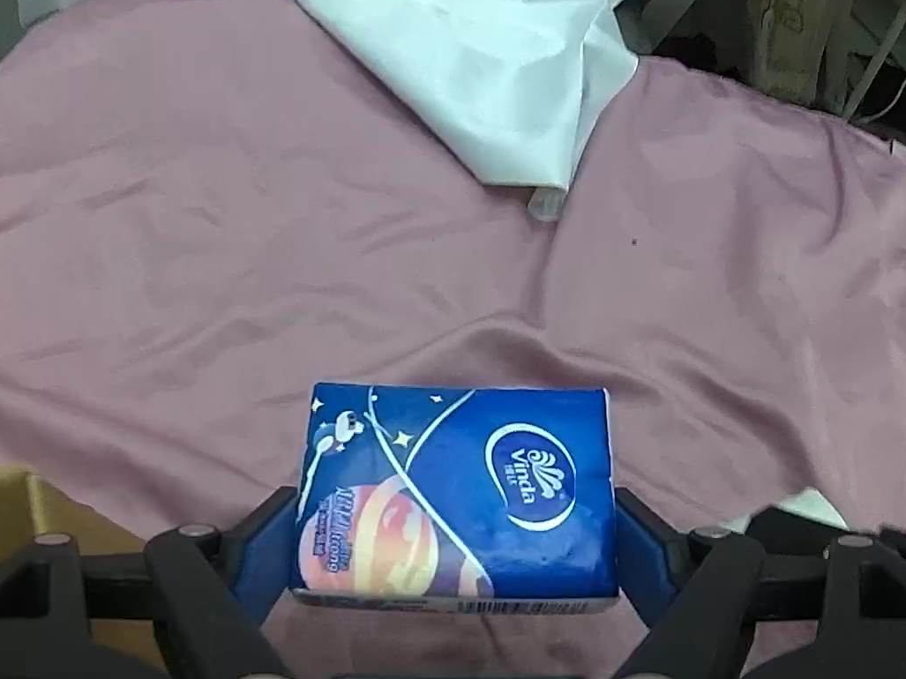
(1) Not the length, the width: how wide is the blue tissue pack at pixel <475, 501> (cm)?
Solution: 6.6 cm
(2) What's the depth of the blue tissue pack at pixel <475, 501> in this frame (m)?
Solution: 0.132 m
